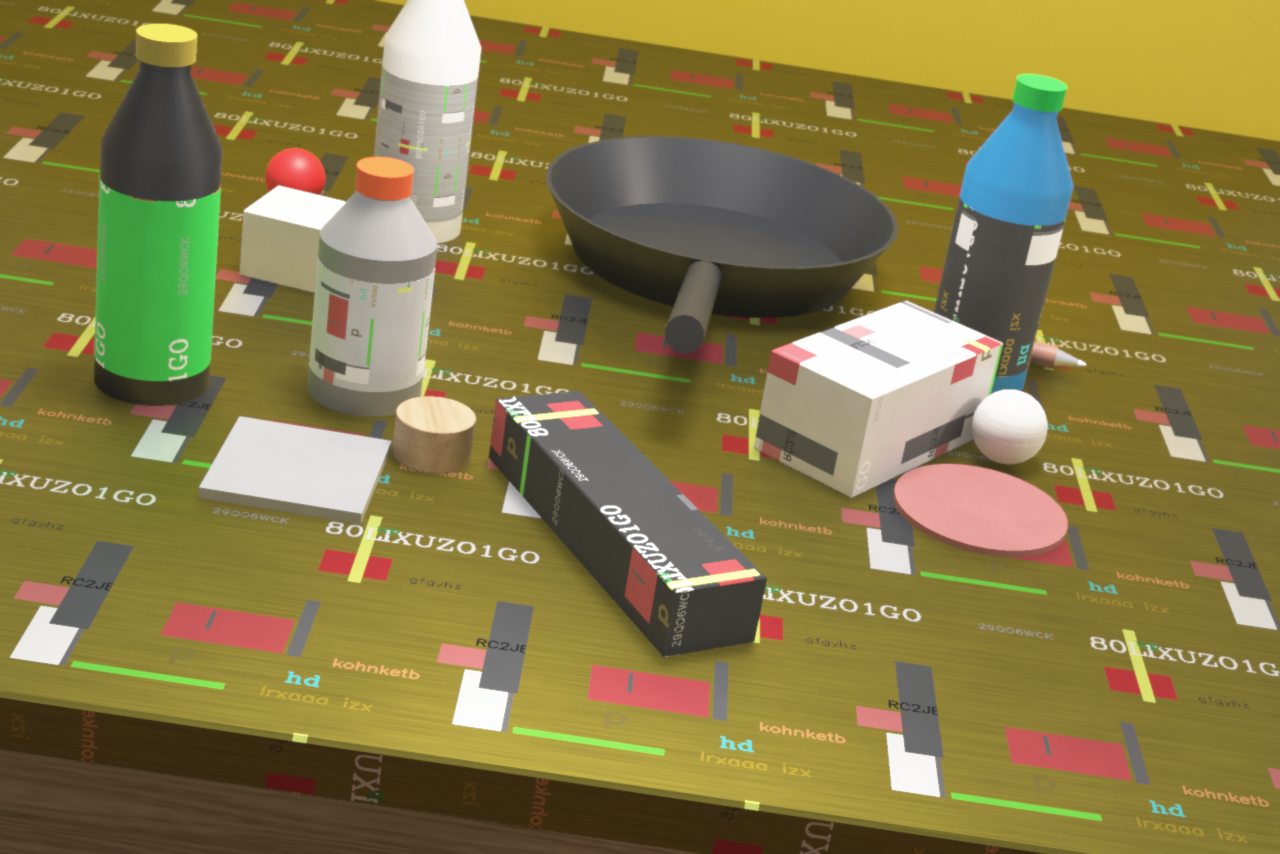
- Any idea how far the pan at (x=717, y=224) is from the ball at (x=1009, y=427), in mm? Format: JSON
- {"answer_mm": 365}
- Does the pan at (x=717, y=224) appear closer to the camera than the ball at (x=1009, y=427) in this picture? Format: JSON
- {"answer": false}
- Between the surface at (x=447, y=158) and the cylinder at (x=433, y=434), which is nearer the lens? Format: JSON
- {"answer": "cylinder at (x=433, y=434)"}
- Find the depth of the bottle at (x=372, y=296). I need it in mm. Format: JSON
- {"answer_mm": 1108}
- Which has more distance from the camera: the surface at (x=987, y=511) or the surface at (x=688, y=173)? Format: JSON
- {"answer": "surface at (x=688, y=173)"}
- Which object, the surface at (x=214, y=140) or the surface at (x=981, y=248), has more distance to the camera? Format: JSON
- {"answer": "surface at (x=981, y=248)"}
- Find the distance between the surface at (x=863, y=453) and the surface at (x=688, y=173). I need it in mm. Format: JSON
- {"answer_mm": 436}
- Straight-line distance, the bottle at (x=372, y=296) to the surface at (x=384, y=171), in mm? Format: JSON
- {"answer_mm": 67}
